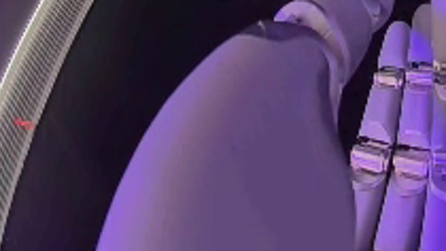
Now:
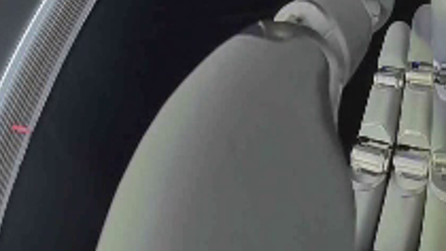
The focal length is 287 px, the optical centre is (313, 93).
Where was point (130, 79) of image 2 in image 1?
[133, 70]
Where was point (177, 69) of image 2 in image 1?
[179, 58]
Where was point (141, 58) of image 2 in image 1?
[143, 49]
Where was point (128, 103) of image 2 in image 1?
[131, 94]
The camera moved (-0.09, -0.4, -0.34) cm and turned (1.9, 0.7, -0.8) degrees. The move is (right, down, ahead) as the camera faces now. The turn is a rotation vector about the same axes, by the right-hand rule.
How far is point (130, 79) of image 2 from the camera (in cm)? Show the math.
Same point in image 1: (133, 70)
Lens distortion: too large to triangulate
Estimated depth: about 89.4 cm
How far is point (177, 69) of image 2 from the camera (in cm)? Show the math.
Same point in image 1: (179, 58)
Lens distortion: too large to triangulate
Estimated depth: about 86.6 cm
